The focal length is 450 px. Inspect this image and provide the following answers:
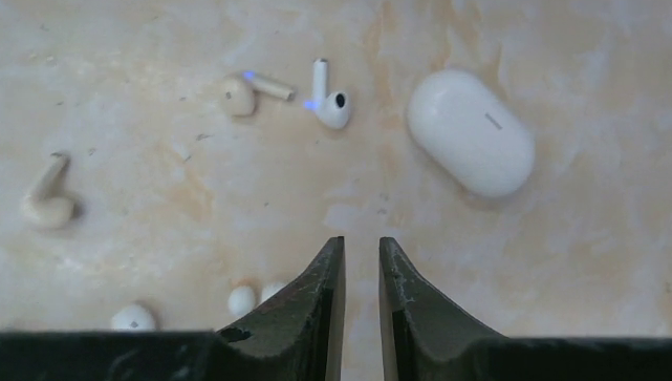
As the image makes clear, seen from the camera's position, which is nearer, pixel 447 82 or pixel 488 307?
pixel 447 82

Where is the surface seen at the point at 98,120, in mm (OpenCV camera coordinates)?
(-101, -30, 201)

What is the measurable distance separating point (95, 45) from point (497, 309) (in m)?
0.224

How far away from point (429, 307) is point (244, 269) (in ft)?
0.455

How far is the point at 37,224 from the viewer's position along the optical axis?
20.0 centimetres

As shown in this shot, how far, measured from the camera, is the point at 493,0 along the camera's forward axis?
21.3 centimetres

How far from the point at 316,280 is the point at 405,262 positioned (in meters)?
0.027

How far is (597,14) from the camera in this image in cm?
21.9

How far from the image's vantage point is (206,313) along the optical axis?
214mm

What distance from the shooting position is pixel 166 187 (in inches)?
8.14

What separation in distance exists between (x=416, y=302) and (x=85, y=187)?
0.168m

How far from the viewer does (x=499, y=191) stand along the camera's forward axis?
0.203m

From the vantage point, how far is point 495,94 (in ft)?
0.714

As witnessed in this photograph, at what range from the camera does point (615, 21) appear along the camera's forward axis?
0.722ft

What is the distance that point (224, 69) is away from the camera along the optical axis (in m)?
0.204

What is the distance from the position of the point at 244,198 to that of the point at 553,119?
0.158m

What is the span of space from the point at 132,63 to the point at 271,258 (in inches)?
4.09

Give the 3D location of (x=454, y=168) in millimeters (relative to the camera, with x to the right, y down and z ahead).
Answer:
(54, -10, 203)

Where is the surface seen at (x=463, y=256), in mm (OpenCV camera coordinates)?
(65, 33, 225)

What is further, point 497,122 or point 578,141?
point 578,141
